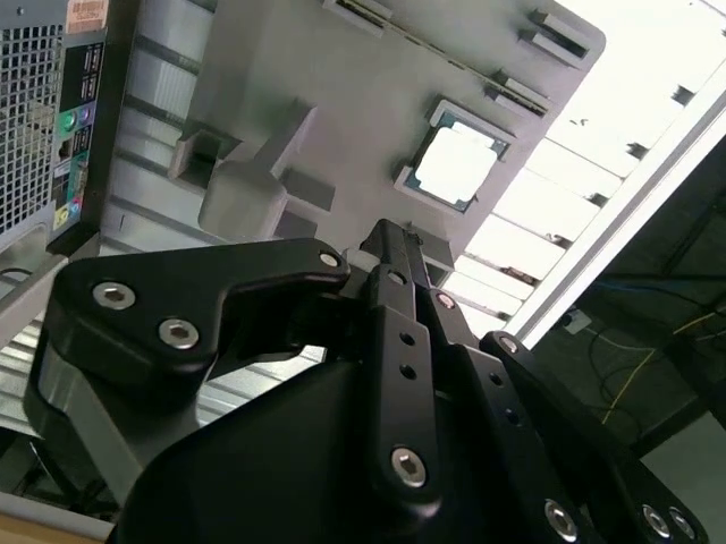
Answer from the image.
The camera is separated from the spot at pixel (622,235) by 33.5 cm.
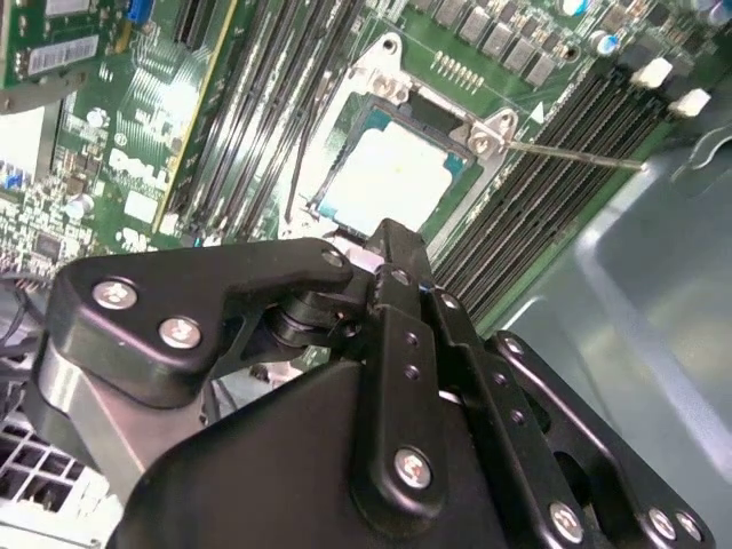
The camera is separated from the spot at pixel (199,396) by 7.3 cm.
